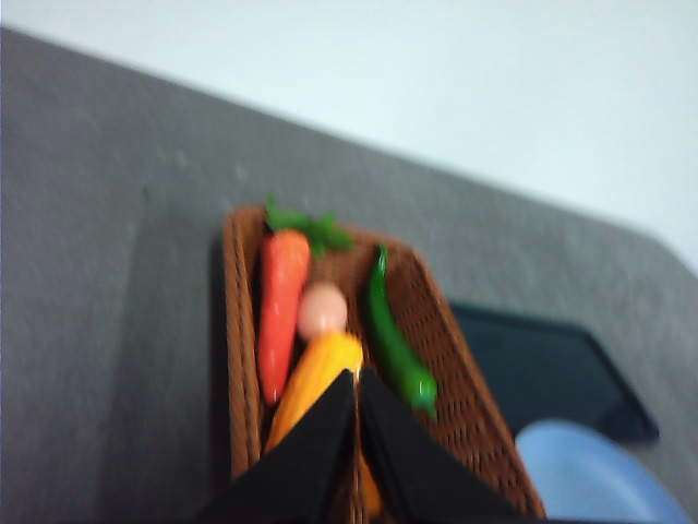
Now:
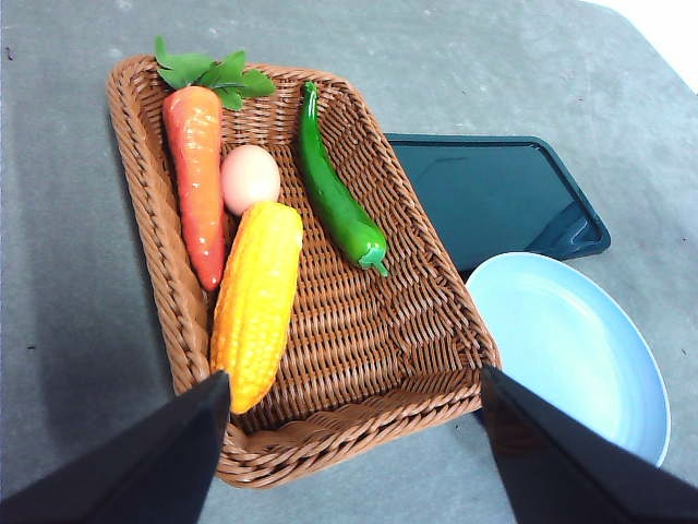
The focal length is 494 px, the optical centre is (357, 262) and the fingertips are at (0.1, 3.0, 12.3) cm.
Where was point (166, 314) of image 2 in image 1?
[236, 409]
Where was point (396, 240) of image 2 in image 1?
[447, 389]
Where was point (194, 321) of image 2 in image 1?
[257, 421]
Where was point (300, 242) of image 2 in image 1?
[358, 372]
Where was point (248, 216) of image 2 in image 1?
[316, 342]
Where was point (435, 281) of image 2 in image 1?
[484, 433]
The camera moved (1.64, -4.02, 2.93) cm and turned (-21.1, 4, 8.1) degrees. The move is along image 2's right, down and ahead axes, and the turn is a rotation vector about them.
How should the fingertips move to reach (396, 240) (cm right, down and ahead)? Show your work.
Match in image 1: (447, 389)
Lens distortion: small
With the camera's turn undone = (447, 389) rotated by (21.1, -4, -8.1) degrees = (414, 193)
Parallax in y = 193 - 240 = -47 px
Pixels from centre = 193 - 262 = -69 px
Depth = (focal length * move down - pixels from centre * move ahead) / parallax = (494 * (-4.02) - (-69) * 2.93) / (-47) = (-1985.88 - (-202.17)) / (-47) = -1783.71 / (-47) = 38.0 cm
Right of the camera = (x - centre x) * depth / focal length = (396 - 357) * 38.0 / 494 = 3.0 cm
Down from the camera = (y - centre y) * depth / focal length = (240 - 262) * 38.0 / 494 = -1.7 cm
From the fingertips = (right, down, depth) - fingertips = (3.0, -1.7, 38.0) - (0.1, 3.0, 12.3) = (2.9, -4.7, 25.7) cm
Between the fingers? no
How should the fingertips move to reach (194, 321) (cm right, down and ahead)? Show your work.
Match in image 1: (257, 421)
Lens distortion: small
With the camera's turn undone = (257, 421) rotated by (21.1, -4, -8.1) degrees = (237, 250)
Parallax in y = 250 - 321 = -71 px
Pixels from centre = 250 - 262 = -12 px
Depth = (focal length * move down - pixels from centre * move ahead) / parallax = (494 * (-4.02) - (-12) * 2.93) / (-71) = (-1985.88 - (-35.16)) / (-71) = -1950.72 / (-71) = 27.5 cm
Right of the camera = (x - centre x) * depth / focal length = (194 - 357) * 27.5 / 494 = -9.1 cm
Down from the camera = (y - centre y) * depth / focal length = (321 - 262) * 27.5 / 494 = 3.3 cm
From the fingertips = (right, down, depth) - fingertips = (-9.1, 3.3, 27.5) - (0.1, 3.0, 12.3) = (-9.2, 0.3, 15.2) cm
Between the fingers? no
